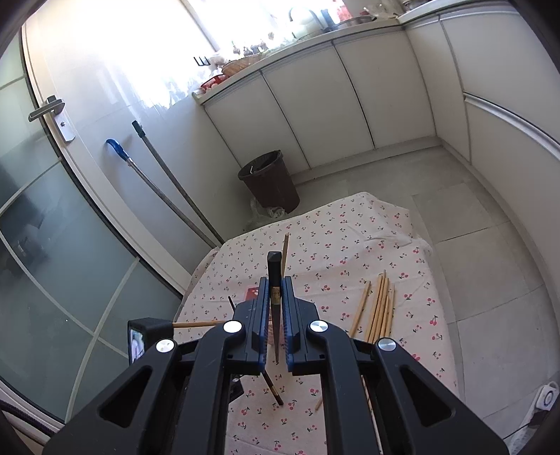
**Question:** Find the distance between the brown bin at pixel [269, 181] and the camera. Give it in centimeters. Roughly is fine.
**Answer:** Estimated at 104 centimetres.

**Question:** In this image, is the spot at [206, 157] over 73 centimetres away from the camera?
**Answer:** Yes.

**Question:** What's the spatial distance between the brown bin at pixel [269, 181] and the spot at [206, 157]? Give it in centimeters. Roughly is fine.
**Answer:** Looks like 36 centimetres.

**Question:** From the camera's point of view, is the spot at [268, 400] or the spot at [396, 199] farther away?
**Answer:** The spot at [396, 199] sits farther back.

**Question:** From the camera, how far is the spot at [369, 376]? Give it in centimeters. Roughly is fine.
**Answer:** About 6 centimetres.

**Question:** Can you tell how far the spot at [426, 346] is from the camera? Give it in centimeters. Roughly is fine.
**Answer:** Somewhere near 23 centimetres.

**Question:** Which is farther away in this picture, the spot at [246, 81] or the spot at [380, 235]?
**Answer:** The spot at [246, 81], it's more distant.

